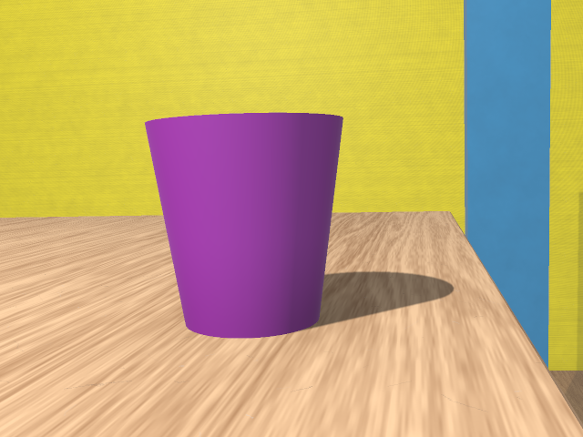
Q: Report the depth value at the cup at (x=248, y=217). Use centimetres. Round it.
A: 23 cm.
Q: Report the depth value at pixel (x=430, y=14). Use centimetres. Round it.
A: 265 cm.
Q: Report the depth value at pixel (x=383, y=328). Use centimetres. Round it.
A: 25 cm.
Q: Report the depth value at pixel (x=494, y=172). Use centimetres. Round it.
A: 120 cm.
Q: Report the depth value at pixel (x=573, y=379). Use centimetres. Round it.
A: 264 cm.
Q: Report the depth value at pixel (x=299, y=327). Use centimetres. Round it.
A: 25 cm.
